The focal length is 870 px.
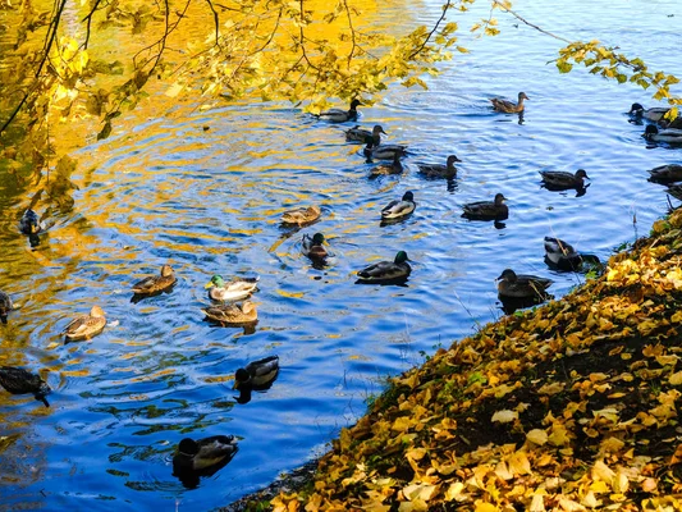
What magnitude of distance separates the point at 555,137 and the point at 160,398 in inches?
519

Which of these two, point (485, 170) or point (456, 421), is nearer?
point (456, 421)

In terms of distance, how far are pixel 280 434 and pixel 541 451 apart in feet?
16.4

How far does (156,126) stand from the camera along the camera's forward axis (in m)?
22.7

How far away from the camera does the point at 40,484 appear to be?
966cm

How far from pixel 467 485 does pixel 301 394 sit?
5769 mm

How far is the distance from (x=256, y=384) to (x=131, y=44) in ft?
72.7

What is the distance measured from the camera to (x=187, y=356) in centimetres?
1239

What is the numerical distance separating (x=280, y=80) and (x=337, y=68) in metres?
0.75

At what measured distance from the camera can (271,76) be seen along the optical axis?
9.83m

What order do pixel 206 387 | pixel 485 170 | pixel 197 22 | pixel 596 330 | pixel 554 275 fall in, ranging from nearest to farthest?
pixel 596 330 < pixel 206 387 < pixel 554 275 < pixel 485 170 < pixel 197 22

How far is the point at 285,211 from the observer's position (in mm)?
17154

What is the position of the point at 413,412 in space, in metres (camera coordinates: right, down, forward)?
(0.63, 1.35, 7.46)

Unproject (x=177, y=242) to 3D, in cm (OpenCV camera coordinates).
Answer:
(-306, -25, 1621)

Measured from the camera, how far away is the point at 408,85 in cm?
877

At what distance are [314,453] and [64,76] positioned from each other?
227 inches

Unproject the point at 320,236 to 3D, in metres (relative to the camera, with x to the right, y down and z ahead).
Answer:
(-0.37, -0.35, 15.48)

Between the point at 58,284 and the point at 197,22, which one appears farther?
the point at 197,22

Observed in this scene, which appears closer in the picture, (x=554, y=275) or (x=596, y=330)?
(x=596, y=330)

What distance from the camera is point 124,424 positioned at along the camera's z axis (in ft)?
35.2

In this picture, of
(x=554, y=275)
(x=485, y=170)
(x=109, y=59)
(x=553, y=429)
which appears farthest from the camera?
(x=109, y=59)

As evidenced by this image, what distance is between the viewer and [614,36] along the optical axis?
27.3 m

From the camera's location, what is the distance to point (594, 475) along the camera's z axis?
17.9 ft
